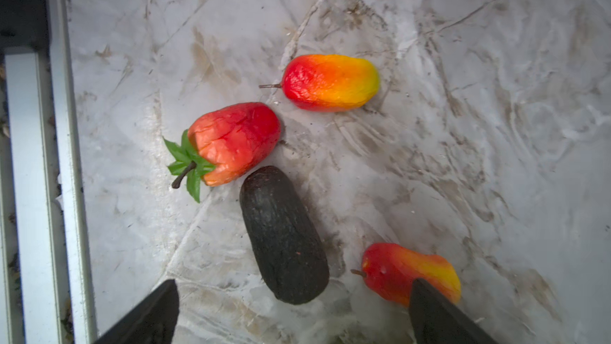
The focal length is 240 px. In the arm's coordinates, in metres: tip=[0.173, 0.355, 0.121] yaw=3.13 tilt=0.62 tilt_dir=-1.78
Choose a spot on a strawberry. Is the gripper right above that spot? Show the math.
Strawberry: pixel (234, 142)
Where the gripper would land: (280, 254)
Gap right in the picture ≈ -0.031 m
Gap up in the picture ≈ 0.068 m
Picture right, in the arm's axes = (cos(yaw), sin(yaw)) = (cos(3.13), sin(3.13)) = (-1.000, 0.012)
Picture up, in the arm's axes = (-sin(yaw), cos(yaw)) = (-0.012, -1.000)
Move = gap right × picture right + gap up × picture up = -0.031 × (-1.000, 0.012) + 0.068 × (-0.012, -1.000) = (0.030, -0.068) m
Target = tip + move = (0.173, 0.355) + (0.030, -0.068) = (0.203, 0.287) m
Distance to move = √(0.030² + (-0.068)²) = 0.074 m
Lined up (within 0.02 m)? 0.074 ≥ 0.02, so no
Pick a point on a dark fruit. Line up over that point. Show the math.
Dark fruit: pixel (283, 236)
Where the gripper would land: (280, 254)
Gap right in the picture ≈ 0.002 m
Gap up in the picture ≈ 0.010 m
Picture right, in the arm's axes = (cos(yaw), sin(yaw)) = (cos(3.13), sin(3.13)) = (-1.000, 0.012)
Picture up, in the arm's axes = (-sin(yaw), cos(yaw)) = (-0.012, -1.000)
Move = gap right × picture right + gap up × picture up = 0.002 × (-1.000, 0.012) + 0.010 × (-0.012, -1.000) = (-0.002, -0.010) m
Target = tip + move = (0.173, 0.355) + (-0.002, -0.010) = (0.171, 0.345) m
Distance to move = √((-0.002)² + (-0.010)²) = 0.010 m
Lined up to begin with (within 0.02 m)? 0.010 < 0.02, so yes
